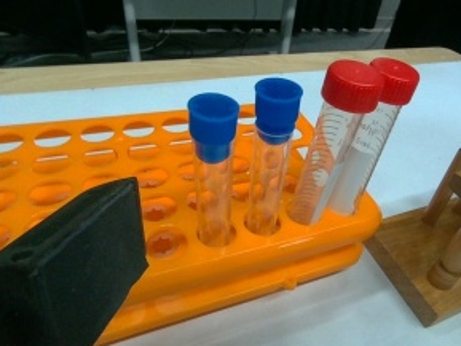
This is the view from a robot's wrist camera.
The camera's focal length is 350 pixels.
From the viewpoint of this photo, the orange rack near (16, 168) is 17.0 centimeters away.
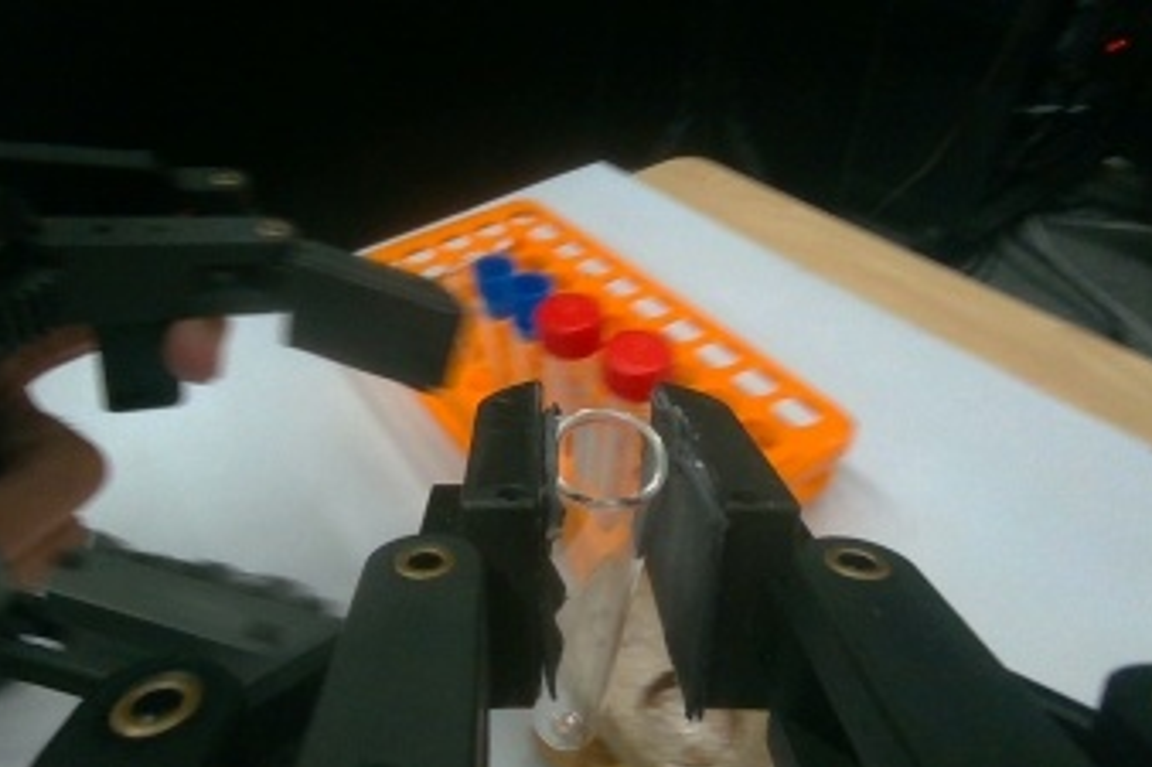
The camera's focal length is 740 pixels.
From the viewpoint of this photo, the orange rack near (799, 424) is 29.1 centimeters away.
